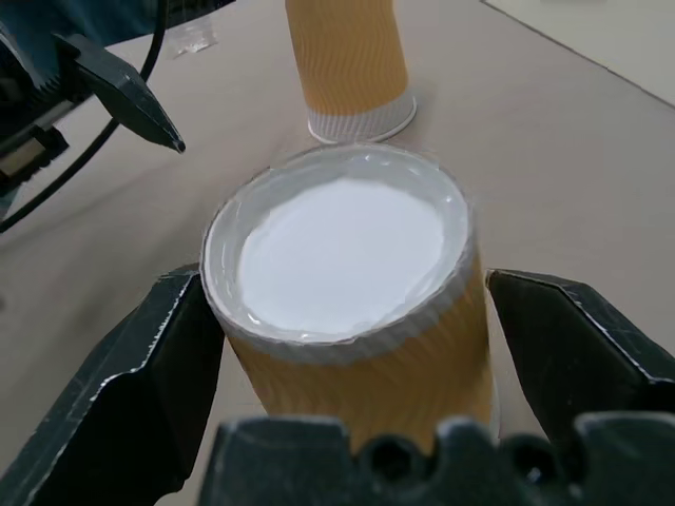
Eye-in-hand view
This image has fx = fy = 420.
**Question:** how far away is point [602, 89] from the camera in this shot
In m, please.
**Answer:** That's 0.243 metres.

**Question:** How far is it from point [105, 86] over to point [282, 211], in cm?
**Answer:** Somewhere around 11.9 centimetres.

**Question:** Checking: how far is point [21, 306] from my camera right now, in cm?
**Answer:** The camera is 23.7 centimetres from point [21, 306].

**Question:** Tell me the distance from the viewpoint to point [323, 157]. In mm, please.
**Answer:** I'd say 99 millimetres.

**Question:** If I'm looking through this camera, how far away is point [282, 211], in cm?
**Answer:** 9.5 centimetres.

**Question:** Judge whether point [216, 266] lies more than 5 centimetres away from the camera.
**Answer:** yes

